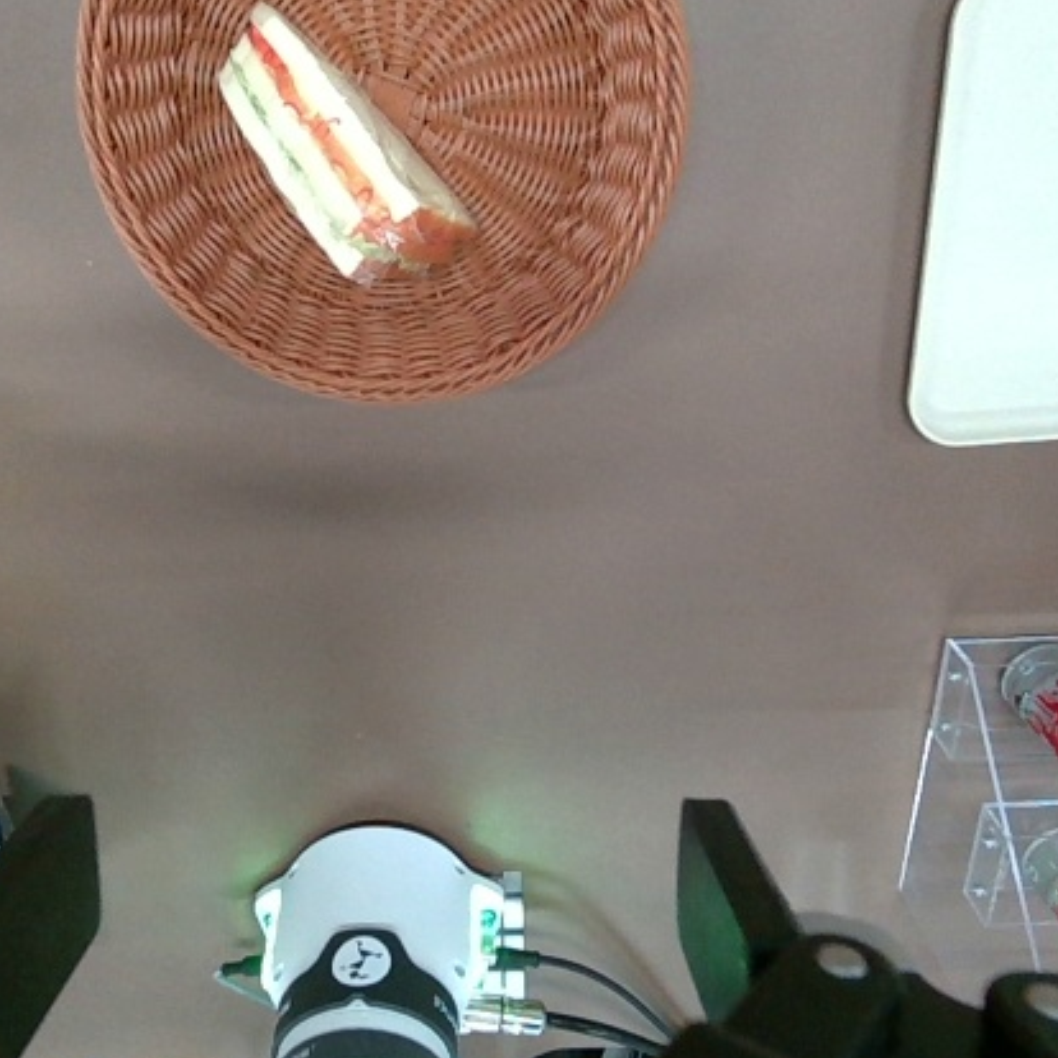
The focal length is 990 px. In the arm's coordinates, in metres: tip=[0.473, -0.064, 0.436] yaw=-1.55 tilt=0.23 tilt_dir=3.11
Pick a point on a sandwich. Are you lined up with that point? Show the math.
Sandwich: at (346, 169)
Where the gripper would land: (450, 297)
Offset right in the image ≈ -0.043 m
Offset up in the image ≈ 0.075 m
Image right, in the arm's axes = (cos(yaw), sin(yaw)) = (cos(-1.55), sin(-1.55)) = (0.021, -1.000)
Image up, in the arm's axes = (-sin(yaw), cos(yaw)) = (1.000, 0.021)
Move = offset right × image right + offset up × image up = -0.043 × (0.021, -1.000) + 0.075 × (1.000, 0.021) = (0.074, 0.045) m
Target = tip + move = (0.473, -0.064) + (0.074, 0.045) = (0.547, -0.019) m
Distance to move = √(0.074² + 0.045²) = 0.087 m
Lined up (within 0.02 m)? 0.087 ≥ 0.02, so no
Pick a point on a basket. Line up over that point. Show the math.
Basket: at (499, 3)
Where the gripper would land: (450, 297)
Offset right in the image ≈ 0.026 m
Offset up in the image ≈ 0.146 m
Image right, in the arm's axes = (cos(yaw), sin(yaw)) = (cos(-1.55), sin(-1.55)) = (0.021, -1.000)
Image up, in the arm's axes = (-sin(yaw), cos(yaw)) = (1.000, 0.021)
Move = offset right × image right + offset up × image up = 0.026 × (0.021, -1.000) + 0.146 × (1.000, 0.021) = (0.147, -0.023) m
Target = tip + move = (0.473, -0.064) + (0.147, -0.023) = (0.620, -0.087) m
Distance to move = √(0.147² + (-0.023)²) = 0.149 m
Lined up before moving (within 0.02 m)? 0.149 ≥ 0.02, so no
